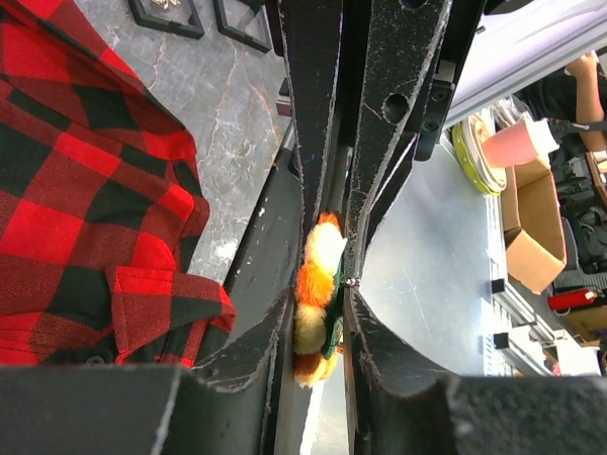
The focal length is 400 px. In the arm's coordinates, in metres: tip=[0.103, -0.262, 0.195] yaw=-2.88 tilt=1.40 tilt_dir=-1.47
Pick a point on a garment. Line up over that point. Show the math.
Garment: at (101, 207)
Going straight down, the gripper lands at: (319, 294)
Gap right in the image ≈ -0.048 m
Gap up in the image ≈ 0.098 m
Image right, in the arm's axes = (cos(yaw), sin(yaw)) = (cos(-2.88), sin(-2.88)) = (-0.966, -0.259)
Image up, in the arm's axes = (-sin(yaw), cos(yaw)) = (0.259, -0.966)
Move = gap right * image right + gap up * image up = -0.048 * (-0.966, -0.259) + 0.098 * (0.259, -0.966) = (0.072, -0.082) m
Goal = tip + move = (0.103, -0.262) + (0.072, -0.082) = (0.175, -0.344) m
Distance to move = sqrt(0.072^2 + (-0.082)^2) = 0.109 m
Lined up already (within 0.02 m)? 0.109 >= 0.02, so no
